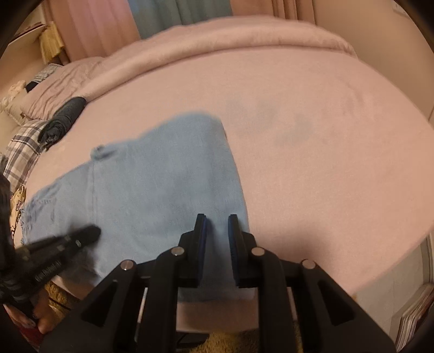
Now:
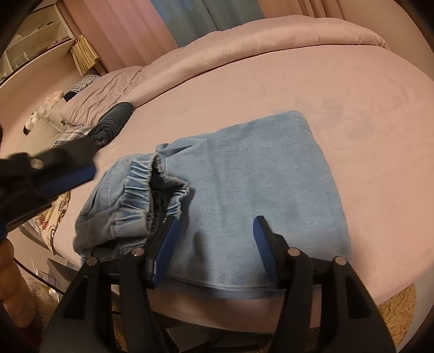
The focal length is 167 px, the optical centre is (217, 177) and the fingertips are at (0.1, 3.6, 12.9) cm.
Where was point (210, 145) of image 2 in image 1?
[130, 150]
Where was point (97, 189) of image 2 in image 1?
[39, 195]
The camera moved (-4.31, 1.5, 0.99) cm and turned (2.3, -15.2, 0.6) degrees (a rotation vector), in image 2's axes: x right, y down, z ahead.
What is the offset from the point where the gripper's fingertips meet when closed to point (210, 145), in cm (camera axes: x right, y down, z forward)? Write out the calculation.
Same point in image 1: (130, 150)
Lens distortion: too large to triangulate
Depth by eye ≈ 18.8 cm
Right of the camera = (x − centre x) × depth / focal length = (210 − 217) × 18.8 / 167 = -0.8 cm
Down from the camera = (y − centre y) × depth / focal length = (145 − 177) × 18.8 / 167 = -3.6 cm
From the fingertips = (right, down, depth) − fingertips = (-0.8, -3.6, 18.8) − (0.1, 3.6, 12.9) = (-0.9, -7.2, 5.9) cm
Between the fingers? no
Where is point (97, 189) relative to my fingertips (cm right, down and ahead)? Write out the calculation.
Same point in image 1: (39, 195)
Lens distortion: too large to triangulate
Depth by eye ≈ 14.0 cm
Right of the camera ≈ -12.6 cm
Down from the camera ≈ 1.2 cm
From the fingertips = (right, down, depth) − fingertips = (-12.6, 1.2, 14.0) − (0.1, 3.6, 12.9) = (-12.7, -2.4, 1.1) cm
Between the fingers? no
